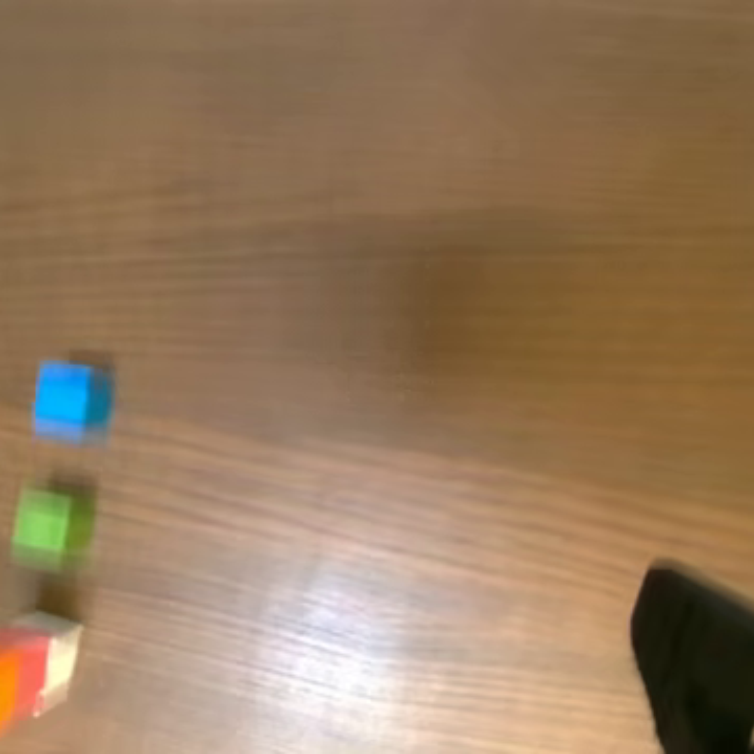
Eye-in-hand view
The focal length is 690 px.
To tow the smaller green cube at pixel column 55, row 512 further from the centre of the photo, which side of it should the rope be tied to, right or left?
left
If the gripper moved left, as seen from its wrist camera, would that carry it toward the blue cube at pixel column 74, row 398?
yes
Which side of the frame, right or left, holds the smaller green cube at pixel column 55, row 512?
left
